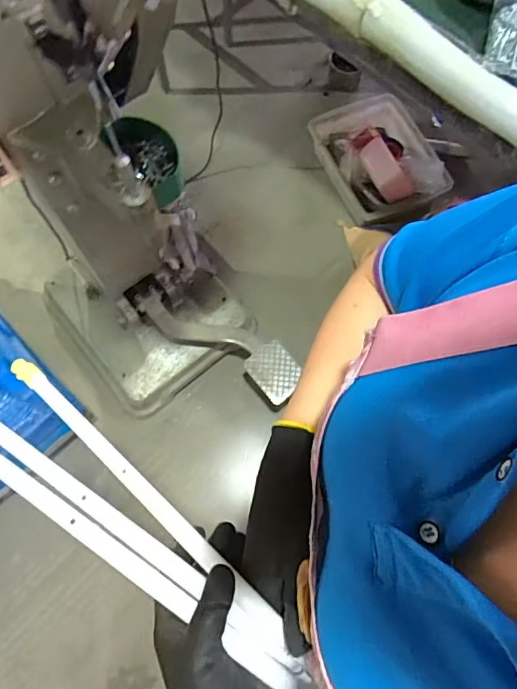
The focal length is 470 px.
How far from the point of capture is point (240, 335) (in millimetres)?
1407

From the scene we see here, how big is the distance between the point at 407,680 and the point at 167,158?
76.7cm

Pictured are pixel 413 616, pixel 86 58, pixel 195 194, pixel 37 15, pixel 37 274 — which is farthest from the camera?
pixel 195 194

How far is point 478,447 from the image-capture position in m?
0.210

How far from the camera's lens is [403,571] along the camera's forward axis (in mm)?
218

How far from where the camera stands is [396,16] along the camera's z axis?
0.854m

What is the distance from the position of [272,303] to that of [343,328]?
52.23 inches

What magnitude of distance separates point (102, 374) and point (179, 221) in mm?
556

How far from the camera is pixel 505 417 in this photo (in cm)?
20.4

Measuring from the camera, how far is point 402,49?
0.835 m

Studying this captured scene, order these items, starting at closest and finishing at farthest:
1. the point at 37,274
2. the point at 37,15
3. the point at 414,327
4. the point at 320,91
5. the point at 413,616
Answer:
the point at 413,616 → the point at 414,327 → the point at 37,15 → the point at 37,274 → the point at 320,91

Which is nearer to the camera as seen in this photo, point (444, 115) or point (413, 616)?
point (413, 616)

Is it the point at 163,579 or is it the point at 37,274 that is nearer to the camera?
the point at 163,579

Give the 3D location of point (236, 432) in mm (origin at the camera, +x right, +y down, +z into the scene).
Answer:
(-68, 283, 1546)

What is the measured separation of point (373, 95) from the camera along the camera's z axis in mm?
1989

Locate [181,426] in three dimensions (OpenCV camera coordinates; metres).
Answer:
(-0.240, 0.254, 1.493)

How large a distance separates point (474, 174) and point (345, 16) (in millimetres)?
1131

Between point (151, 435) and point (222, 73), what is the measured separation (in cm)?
162.5

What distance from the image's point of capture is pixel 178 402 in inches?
58.57

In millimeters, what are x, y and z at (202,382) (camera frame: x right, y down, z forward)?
(-176, 119, 1510)

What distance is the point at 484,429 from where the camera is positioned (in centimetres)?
21.0

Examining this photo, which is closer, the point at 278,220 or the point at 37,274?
the point at 37,274

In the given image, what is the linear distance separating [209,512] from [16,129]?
1.114 metres
